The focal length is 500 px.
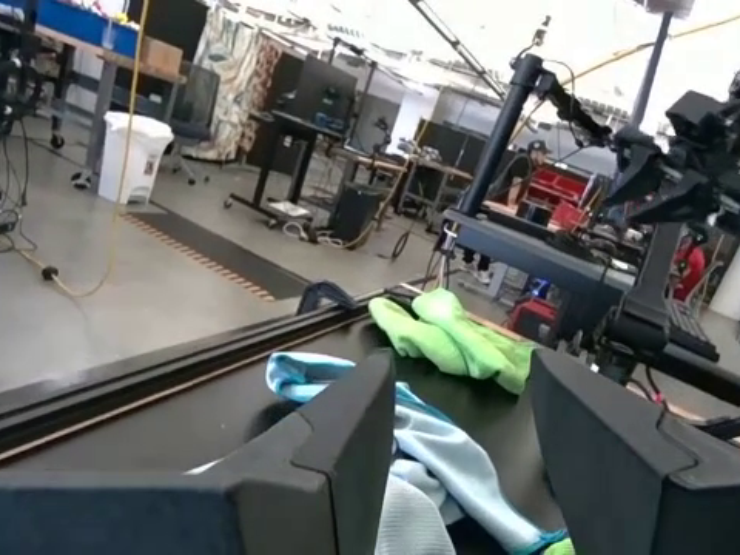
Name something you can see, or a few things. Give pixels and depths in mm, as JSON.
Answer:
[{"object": "pale blue towel", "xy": [438, 461], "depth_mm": 369}]

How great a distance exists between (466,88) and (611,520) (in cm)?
552.0

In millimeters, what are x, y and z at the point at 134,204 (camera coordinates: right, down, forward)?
(-1723, -540, 3870)

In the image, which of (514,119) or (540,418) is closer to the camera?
(540,418)

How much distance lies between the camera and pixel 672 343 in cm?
96.4

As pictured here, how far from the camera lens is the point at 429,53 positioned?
5.087 meters

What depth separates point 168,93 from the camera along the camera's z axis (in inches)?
171.71

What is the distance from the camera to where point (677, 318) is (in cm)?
107.6

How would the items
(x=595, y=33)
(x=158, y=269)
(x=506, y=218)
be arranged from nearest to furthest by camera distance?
(x=506, y=218)
(x=158, y=269)
(x=595, y=33)

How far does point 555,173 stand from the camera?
4088 millimetres

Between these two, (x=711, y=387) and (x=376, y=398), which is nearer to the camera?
(x=376, y=398)

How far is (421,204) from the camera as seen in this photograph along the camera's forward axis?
5.558 meters

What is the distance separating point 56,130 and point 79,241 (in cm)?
215.0

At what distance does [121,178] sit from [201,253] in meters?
0.866

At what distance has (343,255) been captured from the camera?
4358 millimetres

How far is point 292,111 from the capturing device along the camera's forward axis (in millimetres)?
4344

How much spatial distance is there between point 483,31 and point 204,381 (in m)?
5.090

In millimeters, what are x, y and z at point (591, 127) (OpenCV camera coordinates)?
(582, -395, 1262)
